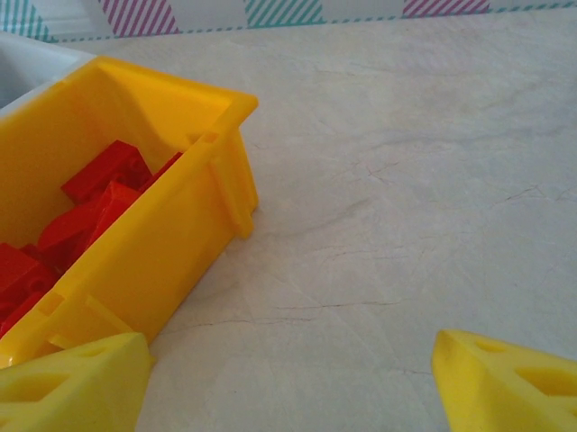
- Estimate the straight-line distance from the gripper tips to the red lego @ (121, 164). In centimeters, please. Format: JSON
- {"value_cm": 18.0}
- Compute the displacement from the fingertips to the white container @ (32, 65) in the end-effector frame. In centimeters, please. Format: JSON Count right and up and forward as positive.
- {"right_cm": -18.9, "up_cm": 5.9, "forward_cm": 21.5}
- Is the yellow container @ (132, 278) within a radius of 19 centimetres around the gripper fingertips? Format: JSON
- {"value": true}
